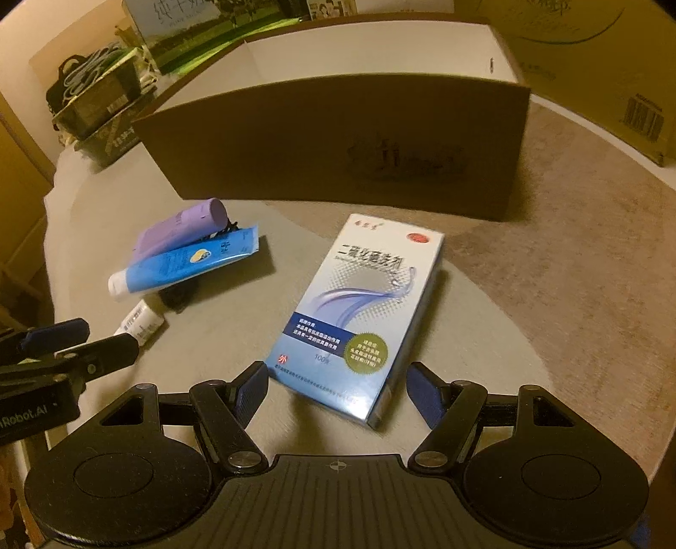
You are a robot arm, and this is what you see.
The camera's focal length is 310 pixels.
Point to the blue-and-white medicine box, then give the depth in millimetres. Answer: [360, 312], 168 millimeters
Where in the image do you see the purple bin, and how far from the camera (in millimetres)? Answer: I don't see a purple bin.
